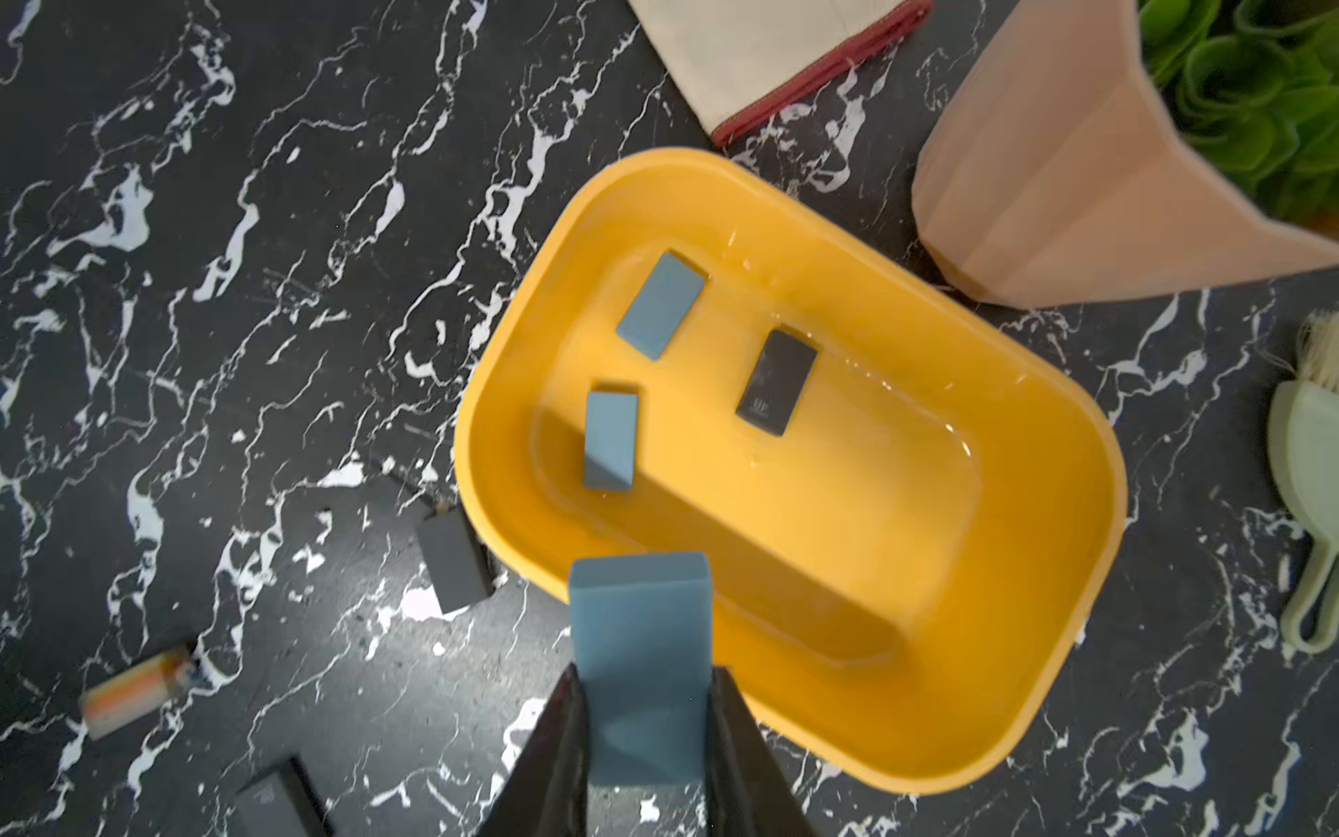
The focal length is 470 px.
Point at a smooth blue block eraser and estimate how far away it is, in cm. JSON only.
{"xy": [639, 597], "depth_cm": 8.0}
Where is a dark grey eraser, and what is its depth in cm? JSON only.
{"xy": [276, 809], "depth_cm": 22.3}
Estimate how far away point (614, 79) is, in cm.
24.1
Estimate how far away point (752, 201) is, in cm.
17.9
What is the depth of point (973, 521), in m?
0.236
